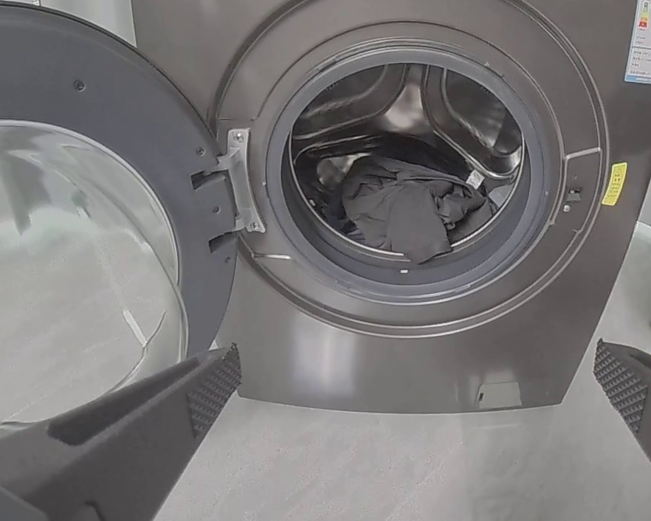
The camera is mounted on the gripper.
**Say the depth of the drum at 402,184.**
57.9 cm

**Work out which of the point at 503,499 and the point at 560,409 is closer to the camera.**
the point at 503,499

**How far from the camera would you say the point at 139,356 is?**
41.8 cm

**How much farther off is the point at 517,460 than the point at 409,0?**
30.2 cm

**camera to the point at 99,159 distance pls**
30.4 cm

